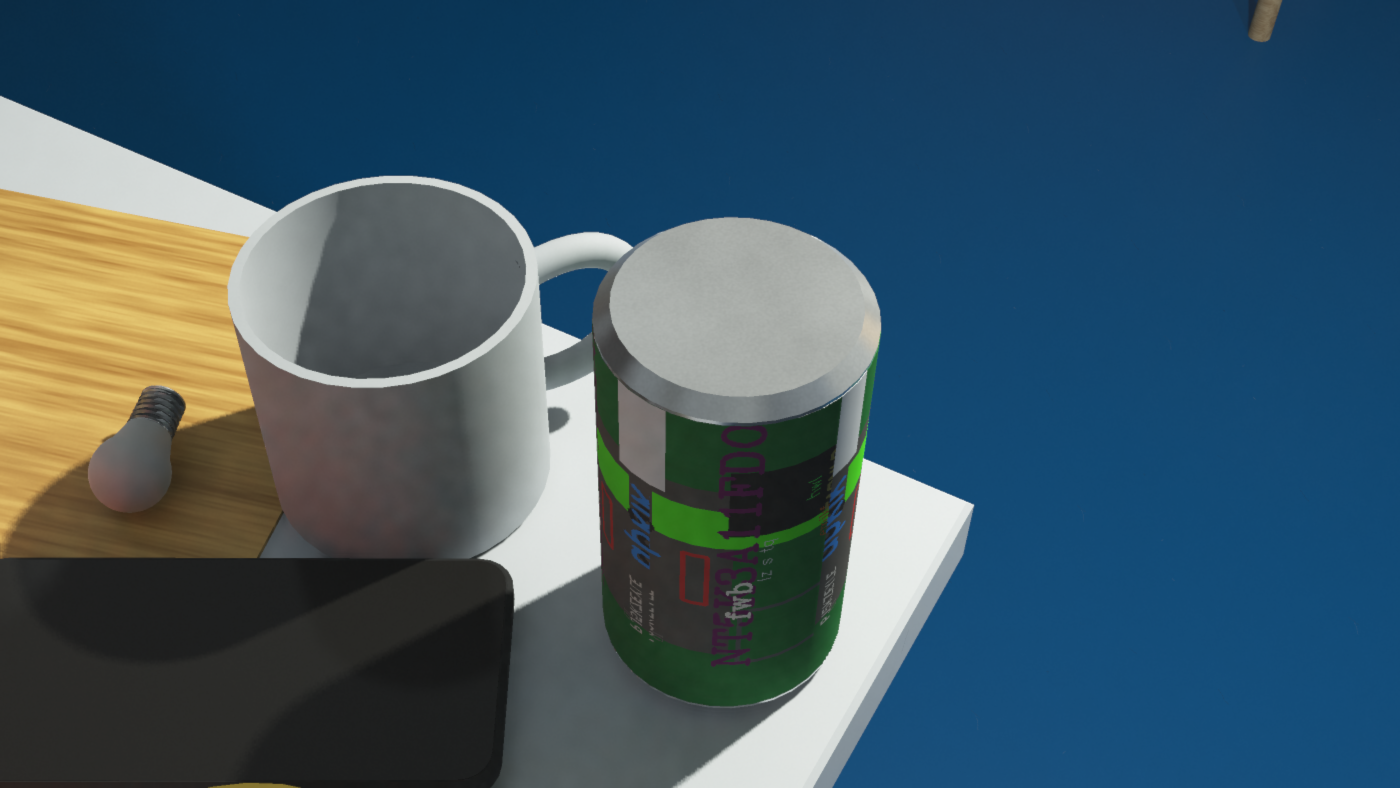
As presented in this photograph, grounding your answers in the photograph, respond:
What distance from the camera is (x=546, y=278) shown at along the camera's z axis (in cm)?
47.3

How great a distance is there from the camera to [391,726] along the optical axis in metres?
0.44

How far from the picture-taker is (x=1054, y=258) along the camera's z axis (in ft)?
6.06

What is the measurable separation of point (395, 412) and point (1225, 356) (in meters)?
1.46

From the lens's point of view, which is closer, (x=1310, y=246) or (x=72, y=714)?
(x=72, y=714)

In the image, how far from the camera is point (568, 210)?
6.184 ft

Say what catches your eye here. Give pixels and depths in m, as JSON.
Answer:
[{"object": "bulb", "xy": [138, 454], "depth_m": 0.479}, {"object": "can", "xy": [729, 454], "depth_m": 0.372}]

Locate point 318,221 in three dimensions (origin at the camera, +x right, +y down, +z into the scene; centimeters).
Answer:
(-10.7, -4.9, 47.6)

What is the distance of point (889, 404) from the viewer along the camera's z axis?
1697mm

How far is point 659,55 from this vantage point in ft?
6.83

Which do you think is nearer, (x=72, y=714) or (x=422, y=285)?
(x=72, y=714)

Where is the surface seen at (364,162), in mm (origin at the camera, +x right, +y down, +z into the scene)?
(-383, -264, 1934)

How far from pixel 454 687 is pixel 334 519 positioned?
0.06 meters

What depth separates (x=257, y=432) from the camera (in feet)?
1.69

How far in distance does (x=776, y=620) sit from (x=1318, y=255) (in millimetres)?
1595

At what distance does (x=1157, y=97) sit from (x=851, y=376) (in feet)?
5.86

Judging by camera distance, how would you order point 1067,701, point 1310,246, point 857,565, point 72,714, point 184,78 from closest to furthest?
1. point 72,714
2. point 857,565
3. point 1067,701
4. point 1310,246
5. point 184,78

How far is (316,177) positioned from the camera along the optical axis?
1.91 meters
